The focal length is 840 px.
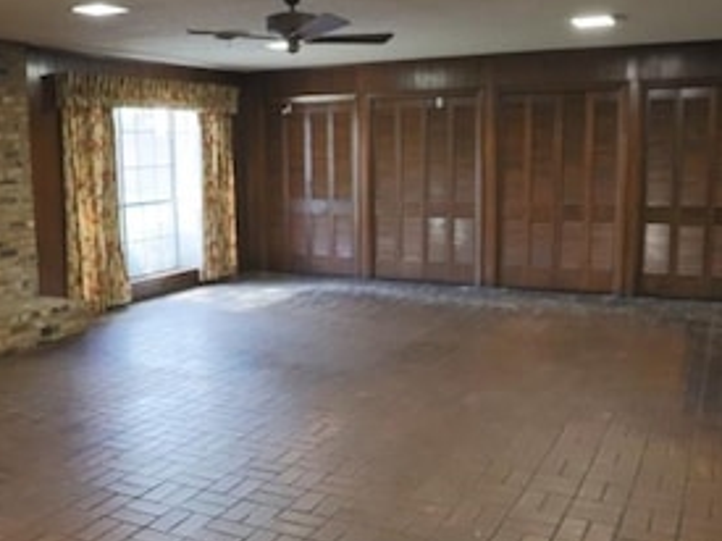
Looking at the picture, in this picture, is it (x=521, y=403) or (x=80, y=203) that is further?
(x=80, y=203)

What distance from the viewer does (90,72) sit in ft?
23.7

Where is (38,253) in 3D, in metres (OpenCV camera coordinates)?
(-2.75, -0.15, 6.85)

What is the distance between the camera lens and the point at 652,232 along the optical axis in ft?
26.5

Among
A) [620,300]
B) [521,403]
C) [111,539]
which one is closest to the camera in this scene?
[111,539]

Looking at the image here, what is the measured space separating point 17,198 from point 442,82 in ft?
14.1

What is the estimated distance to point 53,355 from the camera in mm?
5868

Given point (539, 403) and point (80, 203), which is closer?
point (539, 403)

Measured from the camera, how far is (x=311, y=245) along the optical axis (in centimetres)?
947

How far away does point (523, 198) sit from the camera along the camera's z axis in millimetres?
8451

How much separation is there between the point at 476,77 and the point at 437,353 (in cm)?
348

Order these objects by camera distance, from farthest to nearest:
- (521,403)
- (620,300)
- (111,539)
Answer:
1. (620,300)
2. (521,403)
3. (111,539)

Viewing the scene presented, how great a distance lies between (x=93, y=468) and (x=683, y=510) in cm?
256

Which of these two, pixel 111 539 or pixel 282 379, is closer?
pixel 111 539

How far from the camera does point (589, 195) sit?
8211 mm

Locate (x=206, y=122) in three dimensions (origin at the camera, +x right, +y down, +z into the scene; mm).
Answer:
(-1663, -1571, 8778)

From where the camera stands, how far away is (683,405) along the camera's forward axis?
16.1 ft

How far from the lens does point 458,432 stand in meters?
4.40

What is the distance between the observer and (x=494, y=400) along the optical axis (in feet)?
16.2

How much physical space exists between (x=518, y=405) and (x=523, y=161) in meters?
4.05

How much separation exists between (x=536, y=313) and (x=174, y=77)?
164 inches

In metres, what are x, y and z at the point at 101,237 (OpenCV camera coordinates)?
(-2.33, -0.29, 7.29)

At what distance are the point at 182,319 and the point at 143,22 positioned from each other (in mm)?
2648
